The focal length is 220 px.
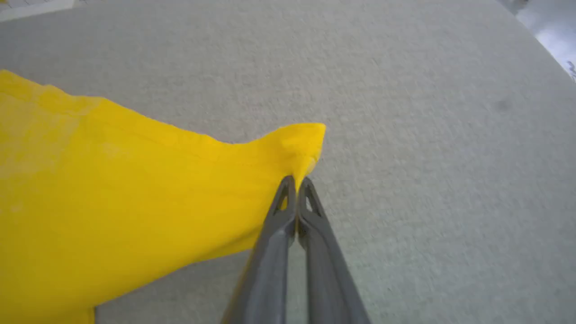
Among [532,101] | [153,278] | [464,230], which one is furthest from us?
[532,101]

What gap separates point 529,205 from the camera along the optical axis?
0.14m

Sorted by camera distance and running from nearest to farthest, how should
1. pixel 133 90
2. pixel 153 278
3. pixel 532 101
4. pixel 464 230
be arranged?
pixel 153 278 → pixel 464 230 → pixel 133 90 → pixel 532 101

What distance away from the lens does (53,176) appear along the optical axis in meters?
0.12

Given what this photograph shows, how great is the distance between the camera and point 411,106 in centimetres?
16.9

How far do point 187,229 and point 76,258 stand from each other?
57 millimetres

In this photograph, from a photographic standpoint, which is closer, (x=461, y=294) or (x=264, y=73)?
(x=461, y=294)

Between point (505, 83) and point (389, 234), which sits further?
point (505, 83)

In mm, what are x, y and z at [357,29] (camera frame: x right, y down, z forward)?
(64, -124, 207)

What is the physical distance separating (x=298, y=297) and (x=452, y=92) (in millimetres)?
192

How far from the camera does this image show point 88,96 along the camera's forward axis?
15.0 centimetres

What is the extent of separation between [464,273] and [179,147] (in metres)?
0.19

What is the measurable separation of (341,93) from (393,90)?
42mm

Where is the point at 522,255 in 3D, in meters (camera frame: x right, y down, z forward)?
(0.145, 0.059, 0.132)

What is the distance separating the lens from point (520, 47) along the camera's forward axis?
0.727ft

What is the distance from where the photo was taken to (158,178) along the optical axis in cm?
13.3

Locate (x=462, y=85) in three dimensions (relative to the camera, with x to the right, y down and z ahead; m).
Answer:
(0.148, -0.065, 0.185)

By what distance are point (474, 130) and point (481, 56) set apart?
97 millimetres

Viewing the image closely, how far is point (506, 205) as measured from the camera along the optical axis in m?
0.14

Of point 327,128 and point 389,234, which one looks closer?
point 389,234

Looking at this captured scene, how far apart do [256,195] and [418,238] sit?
0.10 m

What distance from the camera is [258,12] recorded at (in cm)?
21.4

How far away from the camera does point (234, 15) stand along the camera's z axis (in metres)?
0.21
